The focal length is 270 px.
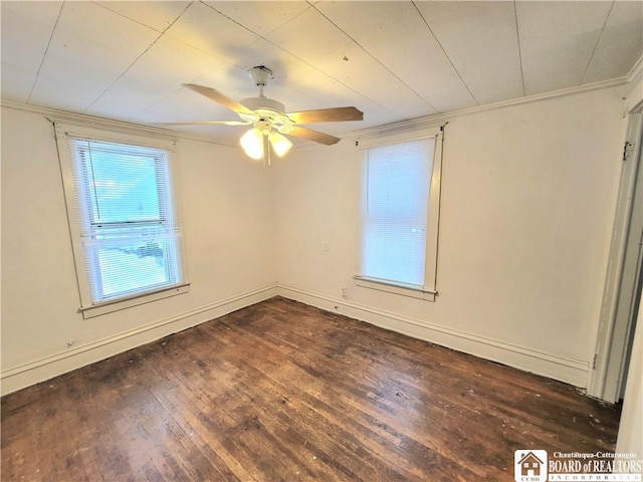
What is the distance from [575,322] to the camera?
2209 millimetres

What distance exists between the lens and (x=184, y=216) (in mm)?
3289

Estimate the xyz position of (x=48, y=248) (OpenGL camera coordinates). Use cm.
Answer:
(-242, -7, -239)

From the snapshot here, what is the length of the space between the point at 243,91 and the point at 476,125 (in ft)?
6.80

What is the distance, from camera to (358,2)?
115 cm

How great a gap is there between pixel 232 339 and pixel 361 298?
164cm

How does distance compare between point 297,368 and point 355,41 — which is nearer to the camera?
point 355,41

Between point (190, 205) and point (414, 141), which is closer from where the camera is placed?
point (414, 141)

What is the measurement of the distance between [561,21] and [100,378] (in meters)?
4.05

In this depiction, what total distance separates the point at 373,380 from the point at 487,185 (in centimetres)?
205

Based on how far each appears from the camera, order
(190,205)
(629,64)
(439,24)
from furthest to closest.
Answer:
1. (190,205)
2. (629,64)
3. (439,24)

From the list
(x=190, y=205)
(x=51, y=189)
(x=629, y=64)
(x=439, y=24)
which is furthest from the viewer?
(x=190, y=205)

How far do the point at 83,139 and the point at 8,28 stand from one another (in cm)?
146

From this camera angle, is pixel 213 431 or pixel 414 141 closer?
pixel 213 431

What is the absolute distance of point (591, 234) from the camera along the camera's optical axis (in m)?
2.09

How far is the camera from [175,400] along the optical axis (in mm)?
2154

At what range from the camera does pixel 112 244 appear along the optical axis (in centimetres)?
277

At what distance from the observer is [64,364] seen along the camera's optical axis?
8.23ft

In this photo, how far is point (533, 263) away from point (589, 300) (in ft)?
1.47

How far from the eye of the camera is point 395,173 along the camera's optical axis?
119 inches

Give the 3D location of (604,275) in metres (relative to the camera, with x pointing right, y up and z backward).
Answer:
(2.14, -0.26, -2.03)

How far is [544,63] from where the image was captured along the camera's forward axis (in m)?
1.67

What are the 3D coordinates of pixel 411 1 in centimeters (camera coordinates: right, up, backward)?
(38, 102, -114)
